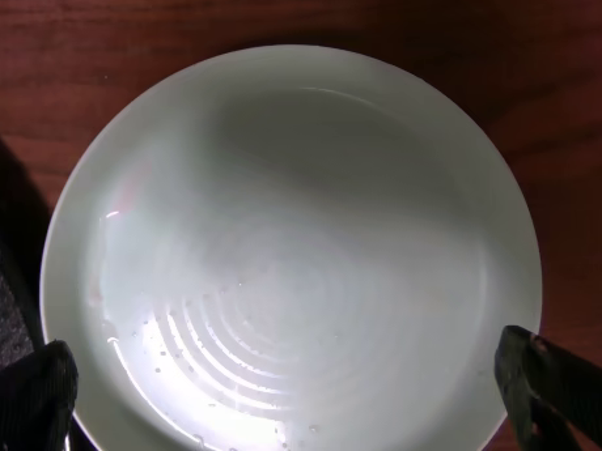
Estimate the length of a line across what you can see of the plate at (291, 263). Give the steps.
Real size ≈ 18.7 cm
Edges: (46, 248), (537, 248)
Size in pixels = 537 - 46 = 491 px
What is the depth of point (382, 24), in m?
0.189
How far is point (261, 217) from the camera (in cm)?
18.2
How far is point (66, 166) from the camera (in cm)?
18.5
